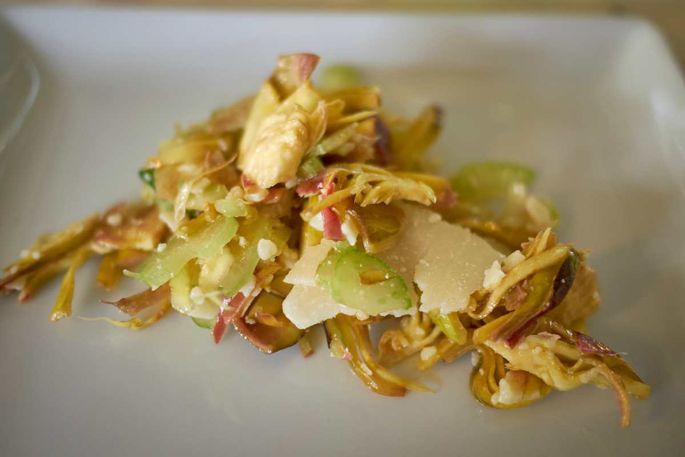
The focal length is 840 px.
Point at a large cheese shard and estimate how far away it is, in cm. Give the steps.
Position in the image: (410, 259)
Edges: (283, 302), (492, 248)
Size in the image = √((492 − 283)² + (302 − 248)²) = 216 px
Actual size ≈ 5.0 cm
Distance = focal length × actual size / size in the image = 840 × 5.0 / 216 = 19.4 cm
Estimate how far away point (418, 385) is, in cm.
19.5
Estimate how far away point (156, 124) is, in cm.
25.6
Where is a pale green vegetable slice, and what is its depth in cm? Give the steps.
Position in the image: (187, 248)
Edges: (139, 279), (232, 218)
Size in the image = √((232 − 139)² + (279 − 218)²) = 111 px
Actual size ≈ 2.6 cm
Distance = focal length × actual size / size in the image = 840 × 2.6 / 111 = 19.7 cm
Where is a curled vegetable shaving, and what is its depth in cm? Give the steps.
Position in the image: (572, 363)
Edges: (486, 341), (648, 392)
Size in the image = √((648 − 486)² + (392 − 341)²) = 170 px
Actual size ≈ 3.8 cm
Distance = focal length × actual size / size in the image = 840 × 3.8 / 170 = 18.8 cm
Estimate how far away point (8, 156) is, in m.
0.236
